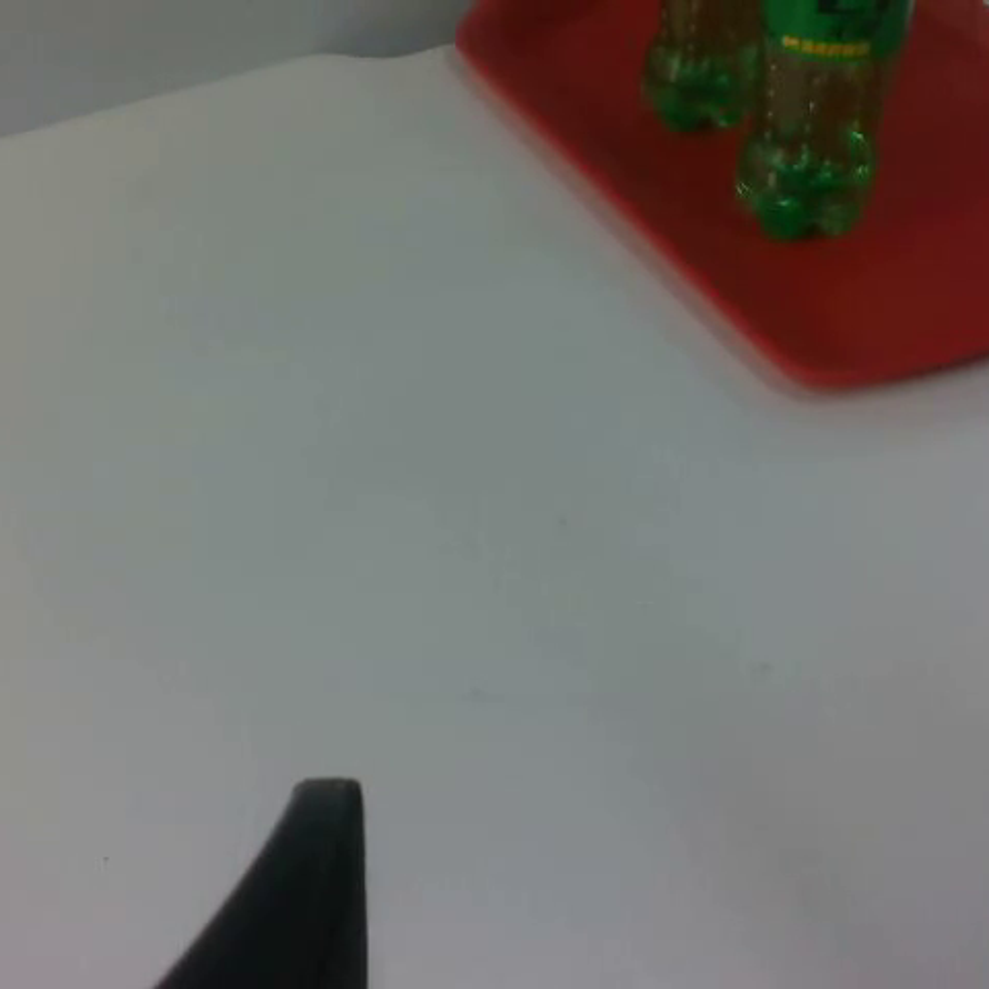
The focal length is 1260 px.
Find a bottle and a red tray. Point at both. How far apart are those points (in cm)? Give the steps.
Bottle: at (831, 50), depth ≈ 53.5 cm
Red tray: at (936, 287), depth ≈ 56.4 cm
Offset in the image plane ≈ 11.0 cm
Depth offset = 56.4 - 53.5 = 2.9 cm
Straight-line distance = √(offset in the image plane² + depth offset²) = √(11.0² + 2.9²) = 11.4 cm
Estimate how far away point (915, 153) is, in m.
0.627
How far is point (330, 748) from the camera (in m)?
0.444
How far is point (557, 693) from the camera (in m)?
0.451
